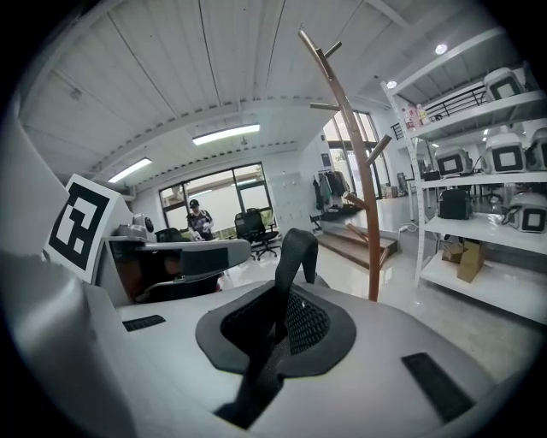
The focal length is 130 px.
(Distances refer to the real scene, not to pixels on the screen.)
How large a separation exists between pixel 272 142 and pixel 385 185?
5.062 metres

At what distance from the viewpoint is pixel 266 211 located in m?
3.977

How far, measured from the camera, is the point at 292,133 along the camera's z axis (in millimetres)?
3024

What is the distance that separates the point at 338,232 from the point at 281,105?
8.839ft

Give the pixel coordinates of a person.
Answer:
(198, 218)

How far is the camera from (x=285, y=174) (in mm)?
3319

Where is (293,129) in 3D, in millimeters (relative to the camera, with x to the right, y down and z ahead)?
(364, -2238, 2853)

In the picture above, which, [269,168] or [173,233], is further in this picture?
[269,168]

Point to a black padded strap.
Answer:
[295,253]

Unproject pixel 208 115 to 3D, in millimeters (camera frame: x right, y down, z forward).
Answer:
(-1077, -1584, 1531)

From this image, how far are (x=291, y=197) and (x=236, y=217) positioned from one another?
5.004ft

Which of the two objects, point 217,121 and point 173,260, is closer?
point 173,260

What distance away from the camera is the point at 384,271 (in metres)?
1.285

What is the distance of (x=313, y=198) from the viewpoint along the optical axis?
389.3cm

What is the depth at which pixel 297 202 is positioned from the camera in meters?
3.421

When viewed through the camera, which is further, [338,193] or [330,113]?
[338,193]

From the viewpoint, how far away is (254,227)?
3.015 m

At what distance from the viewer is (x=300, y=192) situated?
3.422 m

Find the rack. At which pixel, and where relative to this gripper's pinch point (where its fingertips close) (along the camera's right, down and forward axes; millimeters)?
[365,175], offset (224, -162, 175)

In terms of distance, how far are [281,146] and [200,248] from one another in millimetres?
4120
